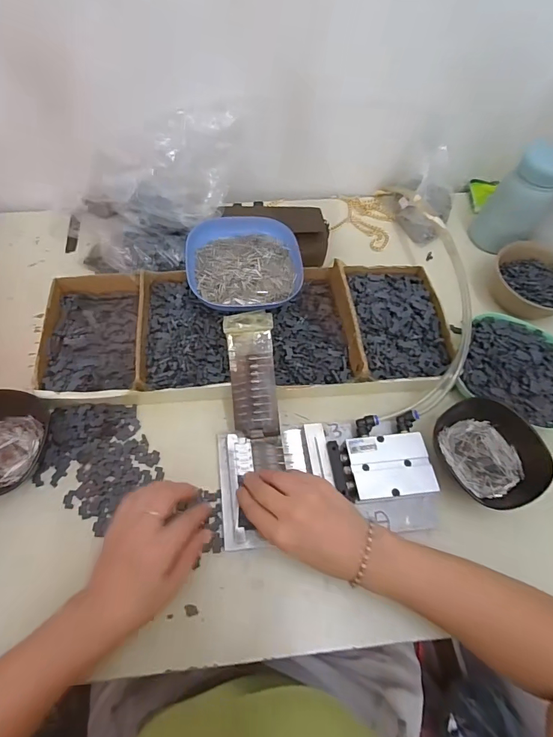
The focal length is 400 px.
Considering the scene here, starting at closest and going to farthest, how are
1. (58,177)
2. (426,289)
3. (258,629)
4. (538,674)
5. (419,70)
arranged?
(538,674) → (258,629) → (426,289) → (419,70) → (58,177)

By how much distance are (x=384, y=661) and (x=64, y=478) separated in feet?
1.500

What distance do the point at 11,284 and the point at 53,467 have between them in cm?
28.2

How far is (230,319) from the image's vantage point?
44.9cm

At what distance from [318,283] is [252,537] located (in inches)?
12.79

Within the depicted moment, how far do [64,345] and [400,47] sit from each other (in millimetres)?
728

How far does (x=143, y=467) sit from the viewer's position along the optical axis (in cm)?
44.1

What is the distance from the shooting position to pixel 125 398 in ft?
1.542

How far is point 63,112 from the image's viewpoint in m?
0.685

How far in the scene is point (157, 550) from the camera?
33.5cm

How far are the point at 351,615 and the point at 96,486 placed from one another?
0.283 meters

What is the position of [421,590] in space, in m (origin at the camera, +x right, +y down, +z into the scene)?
(0.129, 0.199, 0.394)

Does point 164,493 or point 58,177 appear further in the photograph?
point 58,177

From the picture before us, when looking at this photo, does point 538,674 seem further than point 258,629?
No

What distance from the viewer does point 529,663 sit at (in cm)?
33.5

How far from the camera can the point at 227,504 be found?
16.64 inches

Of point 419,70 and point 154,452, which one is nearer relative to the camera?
point 154,452

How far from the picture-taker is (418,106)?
0.679 m

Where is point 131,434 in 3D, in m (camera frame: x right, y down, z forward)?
(-0.167, 0.074, 0.455)

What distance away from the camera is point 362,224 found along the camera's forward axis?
0.630 m

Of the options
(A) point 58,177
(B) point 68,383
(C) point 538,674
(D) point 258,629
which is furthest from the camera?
(A) point 58,177

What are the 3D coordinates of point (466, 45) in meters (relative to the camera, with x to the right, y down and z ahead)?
(0.295, -0.505, 0.620)

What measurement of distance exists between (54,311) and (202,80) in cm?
59.6
